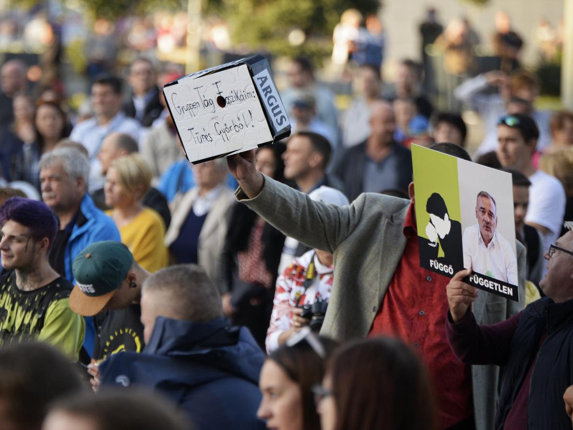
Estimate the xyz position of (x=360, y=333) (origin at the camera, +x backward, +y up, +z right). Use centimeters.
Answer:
(-892, -55, 34)

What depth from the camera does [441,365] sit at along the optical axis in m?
8.83

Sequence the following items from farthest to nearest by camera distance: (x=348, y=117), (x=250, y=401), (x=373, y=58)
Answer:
(x=373, y=58) → (x=348, y=117) → (x=250, y=401)

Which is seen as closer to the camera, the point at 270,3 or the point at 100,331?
the point at 100,331

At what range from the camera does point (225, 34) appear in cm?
5184

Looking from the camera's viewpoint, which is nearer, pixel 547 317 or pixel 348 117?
pixel 547 317

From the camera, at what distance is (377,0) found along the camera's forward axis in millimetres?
49357

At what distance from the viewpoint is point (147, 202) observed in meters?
15.8

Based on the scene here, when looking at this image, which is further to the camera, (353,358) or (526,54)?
(526,54)

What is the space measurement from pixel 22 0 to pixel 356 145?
29.9 metres

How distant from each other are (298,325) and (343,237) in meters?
0.90

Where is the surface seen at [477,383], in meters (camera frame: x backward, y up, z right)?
(-8.93, -0.78, 0.89)

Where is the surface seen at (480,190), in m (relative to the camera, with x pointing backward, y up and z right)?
(-7.77, 0.10, 0.78)

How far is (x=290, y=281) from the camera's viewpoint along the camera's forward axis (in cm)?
1055

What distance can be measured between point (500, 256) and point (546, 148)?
1417 cm

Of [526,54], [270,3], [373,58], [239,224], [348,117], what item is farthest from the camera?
[526,54]

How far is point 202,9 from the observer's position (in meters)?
47.2

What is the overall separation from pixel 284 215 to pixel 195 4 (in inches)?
1489

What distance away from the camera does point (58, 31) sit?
45.8 meters

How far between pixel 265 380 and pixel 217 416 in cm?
139

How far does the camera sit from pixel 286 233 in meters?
8.56

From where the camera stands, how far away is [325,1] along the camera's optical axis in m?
46.6

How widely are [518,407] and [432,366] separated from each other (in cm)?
69
